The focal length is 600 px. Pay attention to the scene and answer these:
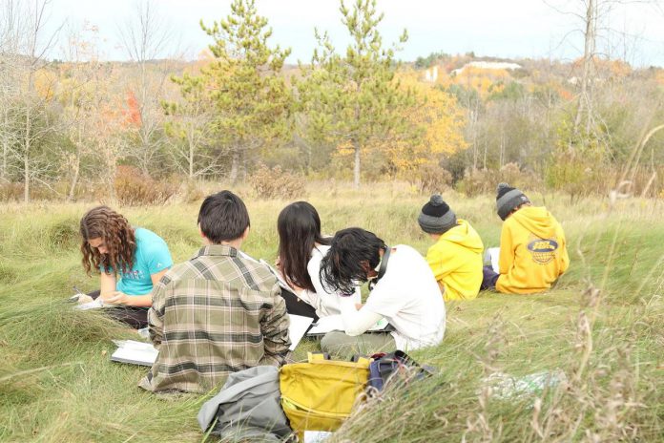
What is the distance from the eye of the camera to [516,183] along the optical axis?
47.0 feet

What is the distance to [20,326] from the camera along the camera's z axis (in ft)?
10.7

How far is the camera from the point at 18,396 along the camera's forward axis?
264 cm

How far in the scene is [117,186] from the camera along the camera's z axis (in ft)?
37.5

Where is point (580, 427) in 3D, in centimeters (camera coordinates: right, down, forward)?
(70, 58, 170)

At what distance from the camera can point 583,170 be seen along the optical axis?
9.96 m

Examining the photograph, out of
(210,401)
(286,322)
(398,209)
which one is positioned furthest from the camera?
(398,209)

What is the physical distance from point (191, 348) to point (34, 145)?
542 inches

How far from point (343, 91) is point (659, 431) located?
61.9 ft

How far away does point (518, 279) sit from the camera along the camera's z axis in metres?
4.91

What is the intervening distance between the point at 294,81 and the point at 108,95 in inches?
244

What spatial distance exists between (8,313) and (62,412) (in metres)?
1.19

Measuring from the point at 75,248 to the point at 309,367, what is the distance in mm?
4806

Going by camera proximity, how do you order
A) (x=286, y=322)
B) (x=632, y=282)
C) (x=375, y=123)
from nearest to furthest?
(x=286, y=322), (x=632, y=282), (x=375, y=123)

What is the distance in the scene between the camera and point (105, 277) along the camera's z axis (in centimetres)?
389

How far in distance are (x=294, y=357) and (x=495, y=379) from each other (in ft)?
6.05

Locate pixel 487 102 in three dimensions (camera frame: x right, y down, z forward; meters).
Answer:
(11.88, -9.10, 46.16)

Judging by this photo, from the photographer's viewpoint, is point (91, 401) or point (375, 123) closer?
point (91, 401)

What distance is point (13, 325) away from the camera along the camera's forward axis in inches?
130

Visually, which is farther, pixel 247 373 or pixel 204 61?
pixel 204 61

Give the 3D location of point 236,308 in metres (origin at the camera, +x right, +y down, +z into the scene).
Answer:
(-0.45, 0.41, 2.80)

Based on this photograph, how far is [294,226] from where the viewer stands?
12.8ft

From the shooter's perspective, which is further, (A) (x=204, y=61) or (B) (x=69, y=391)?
(A) (x=204, y=61)
